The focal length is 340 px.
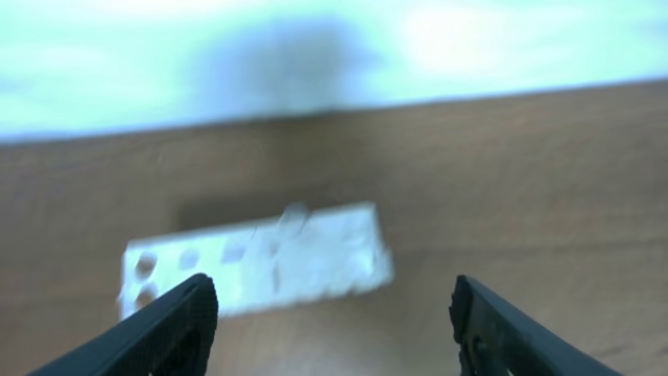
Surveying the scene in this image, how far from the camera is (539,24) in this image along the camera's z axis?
11.89 inches

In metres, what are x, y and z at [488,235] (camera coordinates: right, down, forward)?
(0.146, 0.042, 0.322)

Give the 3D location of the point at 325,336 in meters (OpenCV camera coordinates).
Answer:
(-0.008, 0.127, 0.298)

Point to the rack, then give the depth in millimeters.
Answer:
(251,268), 234 millimeters

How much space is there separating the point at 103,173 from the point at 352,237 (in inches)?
11.04

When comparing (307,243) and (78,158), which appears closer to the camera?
(307,243)

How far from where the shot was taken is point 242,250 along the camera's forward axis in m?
0.235

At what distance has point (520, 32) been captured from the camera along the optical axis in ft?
1.017

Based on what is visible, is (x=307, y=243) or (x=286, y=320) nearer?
(x=307, y=243)

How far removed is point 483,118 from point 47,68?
0.417 metres

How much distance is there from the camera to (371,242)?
23.7 cm

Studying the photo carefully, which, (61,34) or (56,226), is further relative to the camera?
(56,226)

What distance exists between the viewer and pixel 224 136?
0.360 meters

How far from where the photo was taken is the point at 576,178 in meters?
0.337

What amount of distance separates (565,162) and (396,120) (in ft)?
0.575

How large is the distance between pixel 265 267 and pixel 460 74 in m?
0.283

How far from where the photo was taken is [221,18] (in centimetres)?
26.5

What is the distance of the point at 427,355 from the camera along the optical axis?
291 mm
